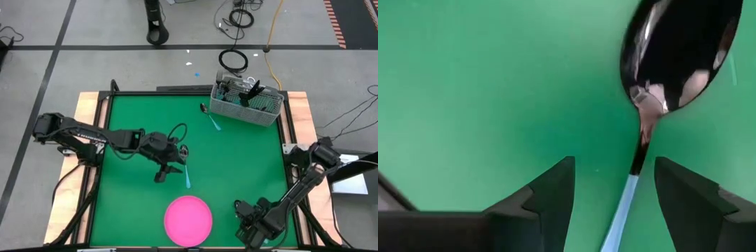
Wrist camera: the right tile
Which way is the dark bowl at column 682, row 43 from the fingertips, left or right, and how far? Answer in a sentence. It's 1.0 inches to the right.
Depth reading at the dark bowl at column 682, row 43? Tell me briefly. About 3.7 inches.
